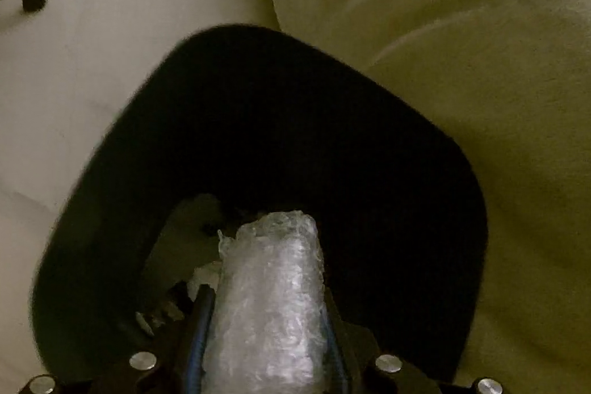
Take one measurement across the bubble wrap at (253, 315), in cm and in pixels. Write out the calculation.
Physical size ~ 3.1 cm
Endpoints: (213, 314), (321, 319)
Size in pixels = sqrt((321 - 213)**2 + (319 - 314)**2) = 108 px
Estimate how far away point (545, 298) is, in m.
0.136
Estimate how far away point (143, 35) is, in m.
0.460
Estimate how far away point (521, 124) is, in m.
0.148
